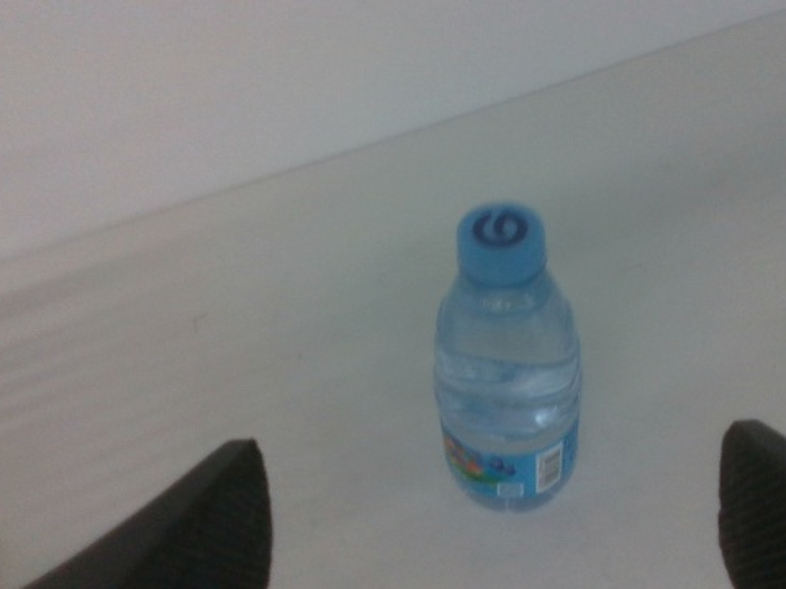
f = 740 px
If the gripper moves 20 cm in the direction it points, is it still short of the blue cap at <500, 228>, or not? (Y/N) N.
